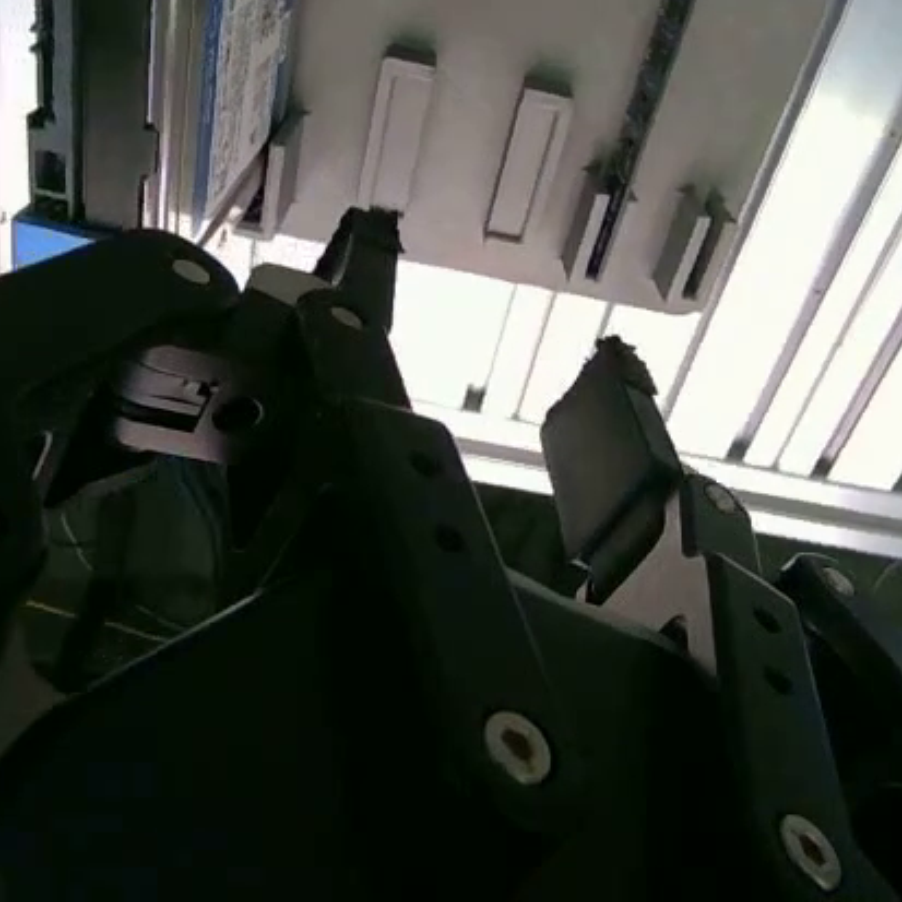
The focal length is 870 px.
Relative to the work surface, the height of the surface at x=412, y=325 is 0.00 m.
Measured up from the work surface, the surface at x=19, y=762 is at 0.28 m.
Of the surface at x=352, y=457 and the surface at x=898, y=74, the surface at x=352, y=457 is higher.
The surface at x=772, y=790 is 0.27 m above the work surface.
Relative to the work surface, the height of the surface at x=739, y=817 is 0.27 m.
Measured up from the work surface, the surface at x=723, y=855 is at 0.27 m.
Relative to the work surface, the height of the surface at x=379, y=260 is 0.19 m.
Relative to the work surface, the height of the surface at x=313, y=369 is 0.22 m.
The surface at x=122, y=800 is 0.28 m above the work surface.
